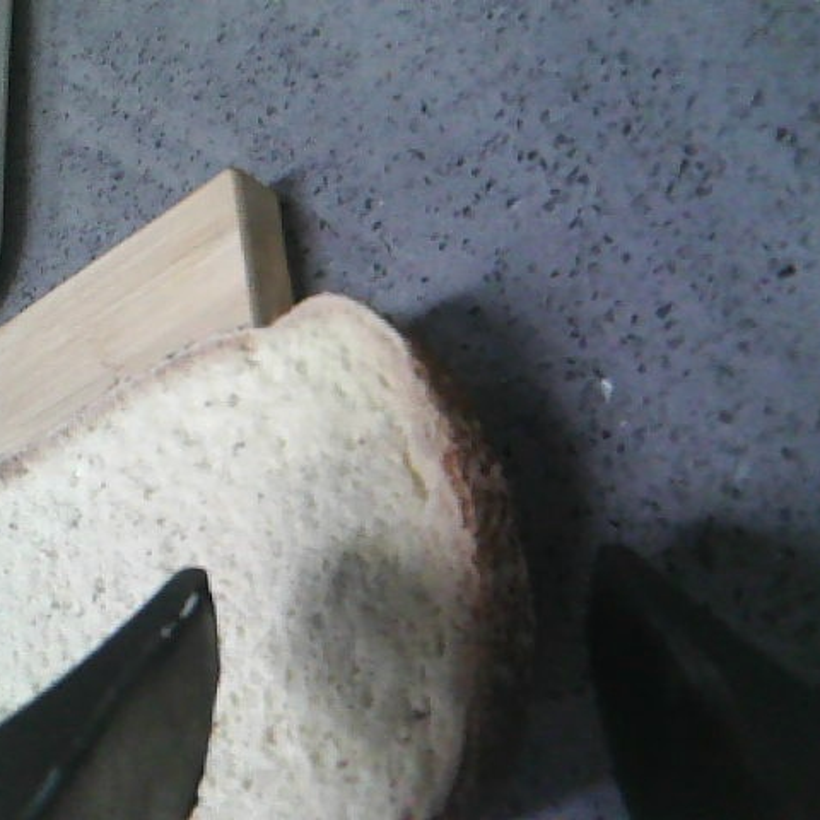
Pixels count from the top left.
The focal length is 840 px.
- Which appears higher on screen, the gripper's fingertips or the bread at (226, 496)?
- In the image, the bread at (226, 496) appears higher than the gripper's fingertips.
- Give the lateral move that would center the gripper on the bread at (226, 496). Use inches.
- Estimate: 1.3 in to the left.
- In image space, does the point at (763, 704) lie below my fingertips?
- Yes.
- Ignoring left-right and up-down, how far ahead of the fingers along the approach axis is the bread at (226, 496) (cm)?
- About 4.1 cm along the axis.
